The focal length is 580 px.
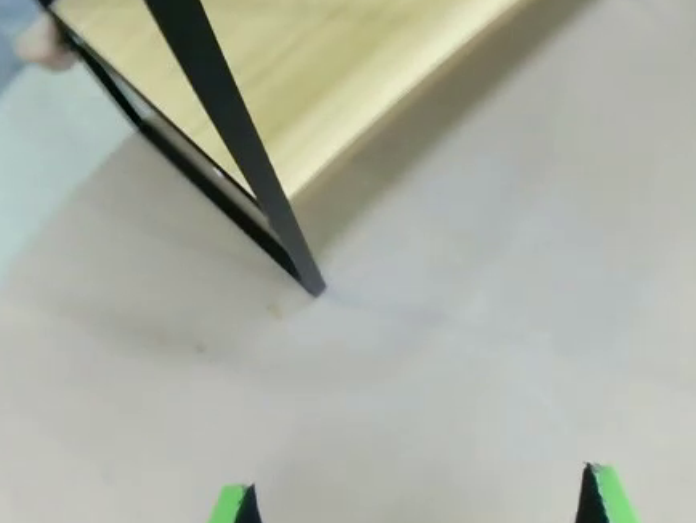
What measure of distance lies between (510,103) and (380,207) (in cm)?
13.6

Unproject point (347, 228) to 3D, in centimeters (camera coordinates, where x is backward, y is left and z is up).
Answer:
(-41.2, 0.1, 2.4)

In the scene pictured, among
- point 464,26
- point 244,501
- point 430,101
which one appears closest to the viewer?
point 244,501

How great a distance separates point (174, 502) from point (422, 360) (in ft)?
0.66

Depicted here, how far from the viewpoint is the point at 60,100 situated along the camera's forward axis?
51.24 inches

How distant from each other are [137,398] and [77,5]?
26.3cm

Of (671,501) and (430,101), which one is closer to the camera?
(671,501)

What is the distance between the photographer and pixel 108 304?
16.00 inches

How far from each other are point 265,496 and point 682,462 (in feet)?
0.99

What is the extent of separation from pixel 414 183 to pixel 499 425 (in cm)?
18.3

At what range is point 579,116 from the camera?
16.89 inches

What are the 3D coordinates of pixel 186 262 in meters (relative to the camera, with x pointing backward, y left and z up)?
(-0.412, 0.117, 0.001)

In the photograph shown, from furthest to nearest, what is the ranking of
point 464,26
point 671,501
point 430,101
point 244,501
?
1. point 430,101
2. point 671,501
3. point 464,26
4. point 244,501

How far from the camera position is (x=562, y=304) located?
39.0 cm

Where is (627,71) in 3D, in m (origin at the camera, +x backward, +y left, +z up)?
(-0.440, -0.234, 0.169)

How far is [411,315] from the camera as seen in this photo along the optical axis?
0.39 meters

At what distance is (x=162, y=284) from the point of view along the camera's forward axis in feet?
1.34

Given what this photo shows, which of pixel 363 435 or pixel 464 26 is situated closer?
pixel 464 26

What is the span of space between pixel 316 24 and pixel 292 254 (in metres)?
0.12

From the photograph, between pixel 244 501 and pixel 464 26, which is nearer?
pixel 244 501

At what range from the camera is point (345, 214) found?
0.41 meters

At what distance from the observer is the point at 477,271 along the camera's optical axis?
1.310ft

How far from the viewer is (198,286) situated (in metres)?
0.41
